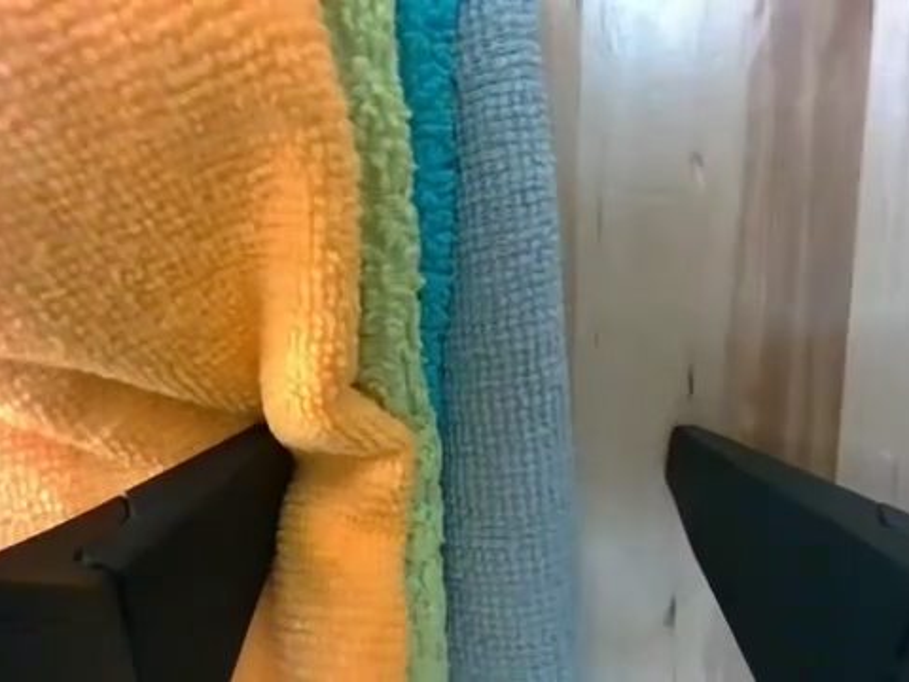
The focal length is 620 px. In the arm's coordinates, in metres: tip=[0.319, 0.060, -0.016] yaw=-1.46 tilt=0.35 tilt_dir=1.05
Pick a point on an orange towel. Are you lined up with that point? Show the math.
Orange towel: at (78, 247)
Where the gripper would land: (496, 453)
Error right in the picture ≈ -0.051 m
Error up in the picture ≈ 0.036 m
Picture right, in the arm's axes = (cos(yaw), sin(yaw)) = (cos(-1.46), sin(-1.46)) = (0.111, -0.994)
Picture up, in the arm's axes = (-sin(yaw), cos(yaw)) = (0.994, 0.111)
Move = error right × picture right + error up × picture up = -0.051 × (0.111, -0.994) + 0.036 × (0.994, 0.111) = (0.030, 0.055) m
Target = tip + move = (0.319, 0.060) + (0.030, 0.055) = (0.349, 0.115) m
Distance to move = √(0.030² + 0.055²) = 0.063 m
Lined up (within 0.02 m)? 0.063 ≥ 0.02, so no
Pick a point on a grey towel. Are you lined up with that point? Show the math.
Grey towel: at (504, 324)
Where the gripper would land: (496, 453)
Error right in the picture ≈ 0.003 m
Error up in the picture ≈ 0.024 m
Picture right, in the arm's axes = (cos(yaw), sin(yaw)) = (cos(-1.46), sin(-1.46)) = (0.111, -0.994)
Picture up, in the arm's axes = (-sin(yaw), cos(yaw)) = (0.994, 0.111)
Move = error right × picture right + error up × picture up = 0.003 × (0.111, -0.994) + 0.024 × (0.994, 0.111) = (0.024, 0.000) m
Target = tip + move = (0.319, 0.060) + (0.024, 0.000) = (0.343, 0.060) m
Distance to move = √(0.024² + 0.000²) = 0.024 m
Lined up (within 0.02 m)? 0.024 ≥ 0.02, so no
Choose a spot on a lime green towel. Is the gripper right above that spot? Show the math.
Lime green towel: at (381, 226)
Where the gripper would land: (496, 453)
Error right in the picture ≈ -0.014 m
Error up in the picture ≈ 0.039 m
Picture right, in the arm's axes = (cos(yaw), sin(yaw)) = (cos(-1.46), sin(-1.46)) = (0.111, -0.994)
Picture up, in the arm's axes = (-sin(yaw), cos(yaw)) = (0.994, 0.111)
Move = error right × picture right + error up × picture up = -0.014 × (0.111, -0.994) + 0.039 × (0.994, 0.111) = (0.037, 0.018) m
Target = tip + move = (0.319, 0.060) + (0.037, 0.018) = (0.356, 0.078) m
Distance to move = √(0.037² + 0.018²) = 0.041 m
Lined up (within 0.02 m)? 0.041 ≥ 0.02, so no
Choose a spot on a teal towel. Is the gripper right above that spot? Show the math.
Teal towel: at (434, 190)
Where the gripper would land: (496, 453)
Error right in the picture ≈ -0.008 m
Error up in the picture ≈ 0.045 m
Picture right, in the arm's axes = (cos(yaw), sin(yaw)) = (cos(-1.46), sin(-1.46)) = (0.111, -0.994)
Picture up, in the arm's axes = (-sin(yaw), cos(yaw)) = (0.994, 0.111)
Move = error right × picture right + error up × picture up = -0.008 × (0.111, -0.994) + 0.045 × (0.994, 0.111) = (0.044, 0.013) m
Target = tip + move = (0.319, 0.060) + (0.044, 0.013) = (0.363, 0.073) m
Distance to move = √(0.044² + 0.013²) = 0.046 m
Lined up (within 0.02 m)? 0.046 ≥ 0.02, so no
